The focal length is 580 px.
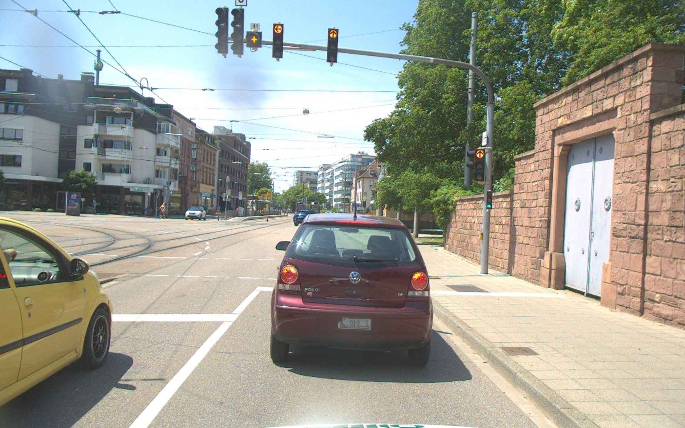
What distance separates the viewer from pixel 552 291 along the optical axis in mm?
11446

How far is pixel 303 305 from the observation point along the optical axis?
17.4 ft

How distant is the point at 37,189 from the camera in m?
69.9

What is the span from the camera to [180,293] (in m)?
10.3

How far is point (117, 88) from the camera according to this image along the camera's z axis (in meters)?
73.2

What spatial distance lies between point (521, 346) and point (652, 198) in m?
3.59

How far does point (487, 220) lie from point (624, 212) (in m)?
6.01

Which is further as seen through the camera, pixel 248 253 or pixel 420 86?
pixel 420 86

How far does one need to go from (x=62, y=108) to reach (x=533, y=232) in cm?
7013

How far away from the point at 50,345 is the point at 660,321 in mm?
7647

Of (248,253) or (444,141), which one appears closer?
(248,253)

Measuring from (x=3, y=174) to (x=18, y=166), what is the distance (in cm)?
378

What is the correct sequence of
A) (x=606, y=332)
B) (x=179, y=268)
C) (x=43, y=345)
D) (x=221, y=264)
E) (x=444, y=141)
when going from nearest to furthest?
(x=43, y=345)
(x=606, y=332)
(x=179, y=268)
(x=221, y=264)
(x=444, y=141)

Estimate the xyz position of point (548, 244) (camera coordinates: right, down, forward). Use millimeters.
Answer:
(4295, 693, 12354)

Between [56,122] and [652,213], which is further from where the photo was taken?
[56,122]

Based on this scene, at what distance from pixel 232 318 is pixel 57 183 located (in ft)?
232

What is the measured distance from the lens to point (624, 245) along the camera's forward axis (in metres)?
9.10

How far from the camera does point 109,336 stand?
558 cm

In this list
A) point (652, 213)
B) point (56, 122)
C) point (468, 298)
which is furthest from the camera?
point (56, 122)

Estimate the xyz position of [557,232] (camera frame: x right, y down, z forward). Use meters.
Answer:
(4.41, 0.43, 12.10)

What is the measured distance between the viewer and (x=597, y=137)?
10875 mm

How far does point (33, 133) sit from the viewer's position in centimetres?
6403

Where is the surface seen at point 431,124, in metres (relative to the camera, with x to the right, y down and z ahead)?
(3.51, -3.42, 24.11)
